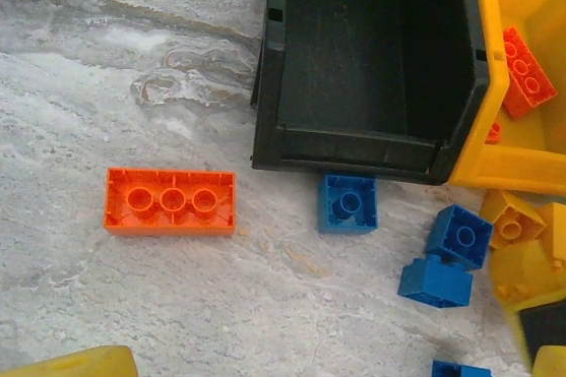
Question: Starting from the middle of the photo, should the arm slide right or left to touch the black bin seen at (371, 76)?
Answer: right

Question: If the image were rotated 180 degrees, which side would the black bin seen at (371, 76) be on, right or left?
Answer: left

